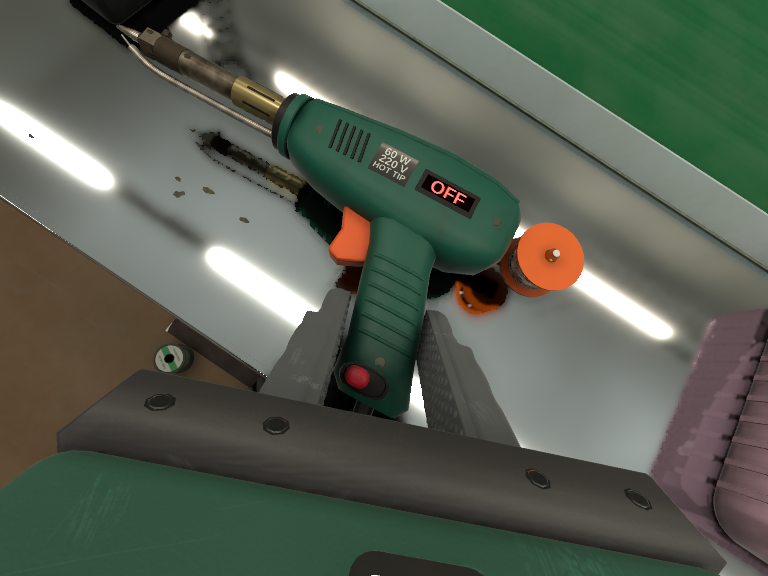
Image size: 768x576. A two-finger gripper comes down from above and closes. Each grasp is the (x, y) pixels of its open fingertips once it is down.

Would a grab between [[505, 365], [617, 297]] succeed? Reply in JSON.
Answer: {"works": false, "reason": "misses"}

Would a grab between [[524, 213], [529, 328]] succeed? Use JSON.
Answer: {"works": true}

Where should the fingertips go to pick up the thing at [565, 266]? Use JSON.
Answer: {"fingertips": [[501, 225], [551, 313]]}

